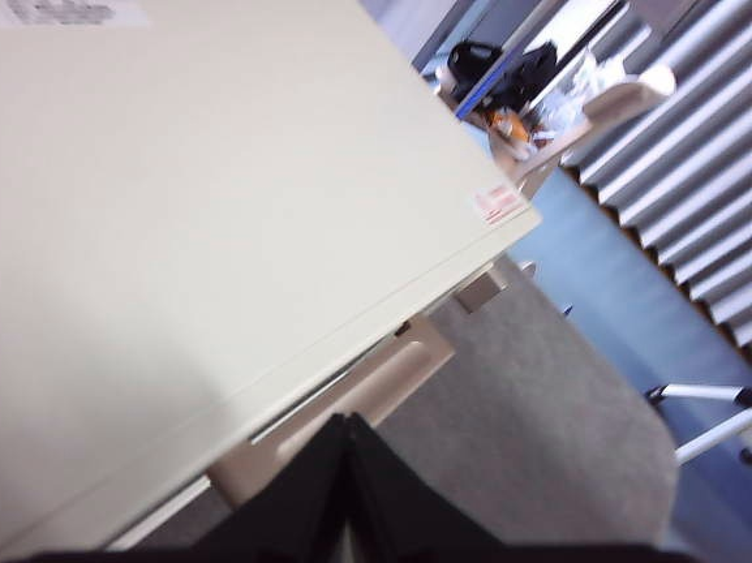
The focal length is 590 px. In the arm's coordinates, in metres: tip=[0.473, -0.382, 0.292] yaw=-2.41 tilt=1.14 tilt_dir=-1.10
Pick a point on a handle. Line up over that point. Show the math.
Handle: at (361, 398)
Where the gripper would land: (236, 552)
Offset right in the image: about 0.047 m
Offset up in the image: about 0.069 m
Image right, in the arm's axes = (cos(yaw), sin(yaw)) = (cos(-2.41), sin(-2.41)) = (-0.744, -0.668)
Image up, in the arm's axes = (-sin(yaw), cos(yaw)) = (0.668, -0.744)
Move = offset right * image right + offset up * image up = 0.047 * (-0.744, -0.668) + 0.069 * (0.668, -0.744) = (0.011, -0.083) m
New position = tip + move = (0.473, -0.382) + (0.011, -0.083) = (0.484, -0.465) m
Distance to move = sqrt(0.011^2 + (-0.083)^2) = 0.084 m
Lined up already (within 0.02 m)? 0.084 >= 0.02, so no
